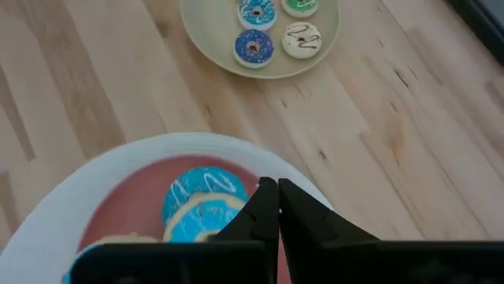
- How far is the small tan plate at (214, 28) from me, looking through this camera? Use a full sentence.
- Measured from the camera, the small tan plate at (214, 28) is 12.7 in away.
- How far is the blue-iced donut at (254, 48) from me, looking through this camera? Use a full sentence.
- Measured from the camera, the blue-iced donut at (254, 48) is 12.1 in away.
- How far is the white plate at (37, 255) from me, looking through this camera? Use a full sentence.
- Measured from the camera, the white plate at (37, 255) is 9.6 in away.
- With the gripper opened to 0.95 in, will the blue-iced donut at (254, 48) fit between the fingers? Write 1 for yes and 0 for no.
- 0
- What's the spatial distance between the blue-iced donut at (254, 48) and the small tan plate at (214, 28)? Use a full sentence.
- The distance separating the blue-iced donut at (254, 48) and the small tan plate at (214, 28) is roughly 2.4 in.
